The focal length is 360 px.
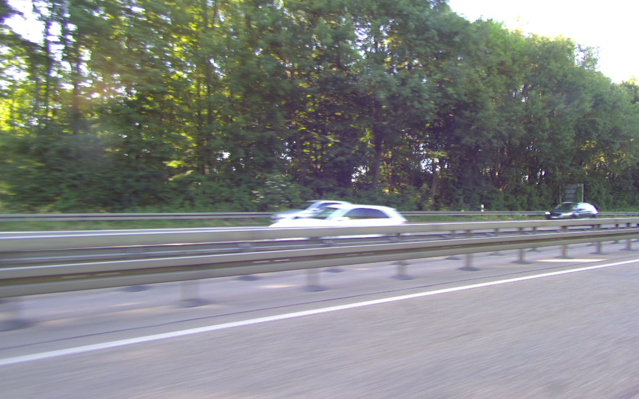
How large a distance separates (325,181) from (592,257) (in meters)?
20.0

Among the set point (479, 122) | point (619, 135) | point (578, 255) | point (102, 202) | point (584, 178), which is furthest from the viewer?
point (584, 178)

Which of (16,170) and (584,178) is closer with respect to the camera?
(16,170)

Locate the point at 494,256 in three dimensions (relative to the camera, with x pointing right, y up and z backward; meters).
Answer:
(4.84, -1.51, -9.84)

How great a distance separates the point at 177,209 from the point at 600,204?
47974 mm

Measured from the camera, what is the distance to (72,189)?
19661mm

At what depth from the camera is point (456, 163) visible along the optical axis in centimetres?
3346

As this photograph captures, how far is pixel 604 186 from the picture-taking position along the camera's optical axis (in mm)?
47853

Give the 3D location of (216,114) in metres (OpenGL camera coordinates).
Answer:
(-6.60, 5.22, -23.77)

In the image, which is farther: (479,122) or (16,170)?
(479,122)

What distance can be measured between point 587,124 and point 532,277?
129ft

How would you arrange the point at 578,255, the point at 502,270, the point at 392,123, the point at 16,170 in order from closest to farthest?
the point at 502,270 → the point at 578,255 → the point at 16,170 → the point at 392,123

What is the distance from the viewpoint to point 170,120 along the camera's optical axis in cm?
2217

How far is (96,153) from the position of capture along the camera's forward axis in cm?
2026

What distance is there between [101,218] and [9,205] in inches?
210

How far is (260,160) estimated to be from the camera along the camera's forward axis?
2477 cm

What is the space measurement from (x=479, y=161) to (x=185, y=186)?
2455cm

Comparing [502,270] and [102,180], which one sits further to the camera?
[102,180]

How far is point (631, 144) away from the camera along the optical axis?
138 ft

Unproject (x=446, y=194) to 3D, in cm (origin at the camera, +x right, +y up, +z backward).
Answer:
(1469, 57, -4154)

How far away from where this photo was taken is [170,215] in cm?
1916

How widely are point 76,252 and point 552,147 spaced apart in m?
38.7

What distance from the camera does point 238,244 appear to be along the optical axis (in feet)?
25.4
